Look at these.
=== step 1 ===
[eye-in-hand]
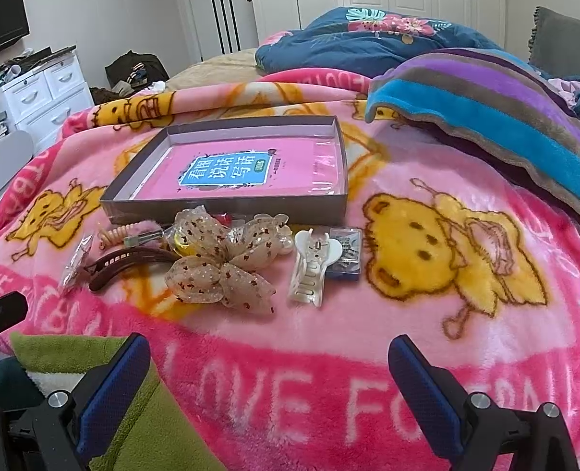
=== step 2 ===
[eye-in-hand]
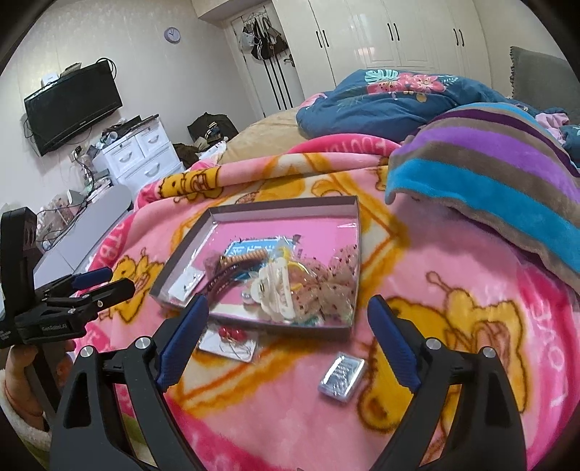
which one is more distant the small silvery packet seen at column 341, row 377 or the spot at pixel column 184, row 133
The spot at pixel column 184, row 133.
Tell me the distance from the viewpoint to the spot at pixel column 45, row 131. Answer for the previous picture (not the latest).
Roughly 40.6 in.
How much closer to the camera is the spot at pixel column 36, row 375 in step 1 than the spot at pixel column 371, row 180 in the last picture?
9.9 in.
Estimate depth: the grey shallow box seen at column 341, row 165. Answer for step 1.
Roughly 13.9 in.
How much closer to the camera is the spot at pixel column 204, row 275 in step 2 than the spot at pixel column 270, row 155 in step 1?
3.0 in.
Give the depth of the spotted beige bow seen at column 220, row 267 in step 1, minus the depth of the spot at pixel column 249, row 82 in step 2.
-98.3 in.
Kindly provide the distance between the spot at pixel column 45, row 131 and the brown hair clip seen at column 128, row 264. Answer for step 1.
Roughly 55.9 in.
